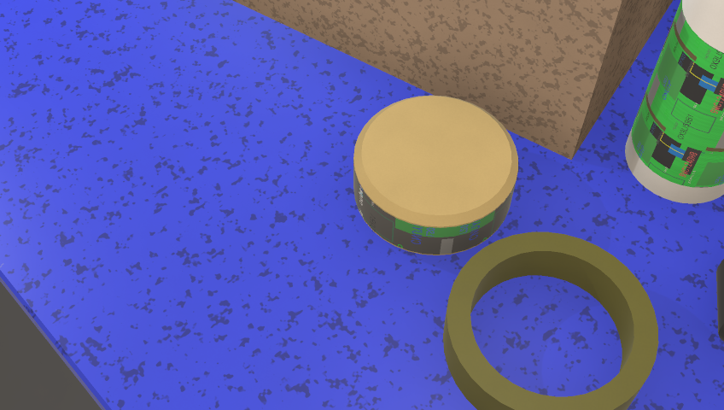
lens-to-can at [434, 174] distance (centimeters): 46
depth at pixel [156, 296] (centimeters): 46
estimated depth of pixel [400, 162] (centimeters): 47
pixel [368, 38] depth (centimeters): 53
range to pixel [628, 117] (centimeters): 53
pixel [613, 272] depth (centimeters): 44
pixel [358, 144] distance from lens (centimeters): 48
